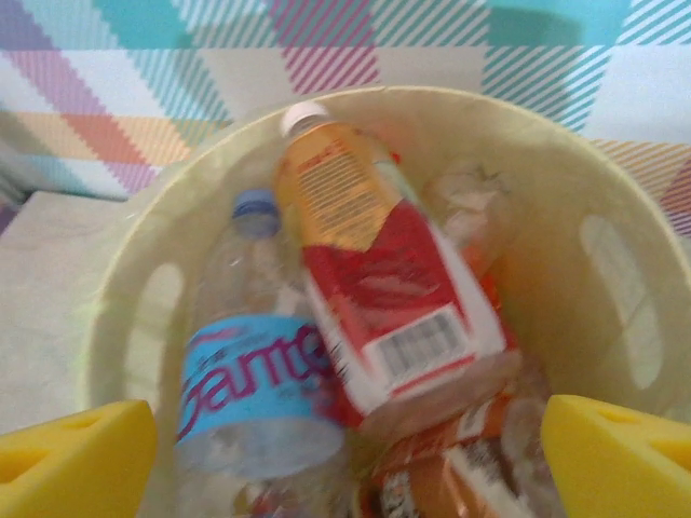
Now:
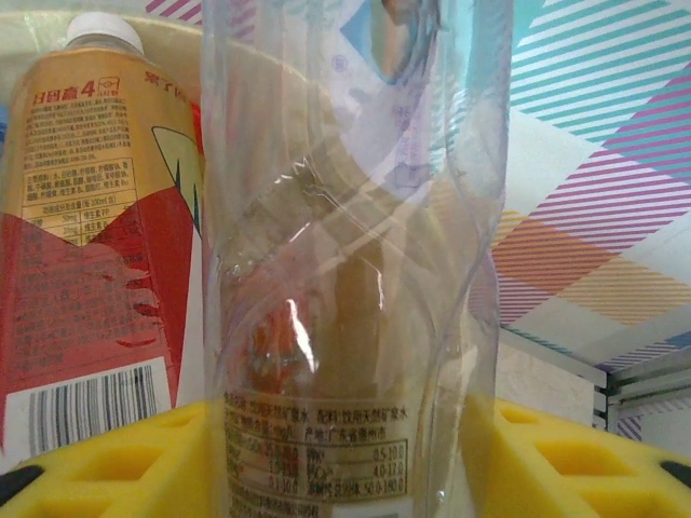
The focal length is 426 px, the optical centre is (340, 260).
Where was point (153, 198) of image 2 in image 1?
[396, 207]
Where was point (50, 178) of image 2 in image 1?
[328, 215]
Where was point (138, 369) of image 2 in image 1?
[436, 314]
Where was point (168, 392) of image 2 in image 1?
[462, 324]
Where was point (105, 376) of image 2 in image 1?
[419, 322]
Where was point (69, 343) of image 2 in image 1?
[387, 308]
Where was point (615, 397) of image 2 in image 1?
out of view
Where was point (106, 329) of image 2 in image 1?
[405, 295]
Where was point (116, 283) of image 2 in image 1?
[398, 266]
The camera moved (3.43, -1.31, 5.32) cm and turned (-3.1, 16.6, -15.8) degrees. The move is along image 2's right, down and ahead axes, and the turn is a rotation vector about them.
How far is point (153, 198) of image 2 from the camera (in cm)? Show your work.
In image 1: (396, 207)
Lens distortion: small
Without the rotation = (396, 207) rotated by (3.1, -16.6, 15.8) degrees = (289, 184)
Shift in x = 289 - 153 = 136 px
Pixels from centre = 289 - 340 = -51 px
Depth = (focal length * move right - pixels from centre * move ahead) / shift = (426 * 3.43 - (-51) * 5.32) / 136 = (1461.18 - (-271.32)) / 136 = 1732.5 / 136 = 12.7 cm
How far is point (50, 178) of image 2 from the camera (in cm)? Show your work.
In image 1: (328, 215)
Lens distortion: small
Without the rotation = (328, 215) rotated by (3.1, -16.6, 15.8) degrees = (218, 170)
Shift in x = 218 - 50 = 168 px
Pixels from centre = 218 - 340 = -122 px
Depth = (focal length * move right - pixels from centre * move ahead) / shift = (426 * 3.43 - (-122) * 5.32) / 168 = (1461.18 - (-649.04)) / 168 = 2110.22 / 168 = 12.6 cm
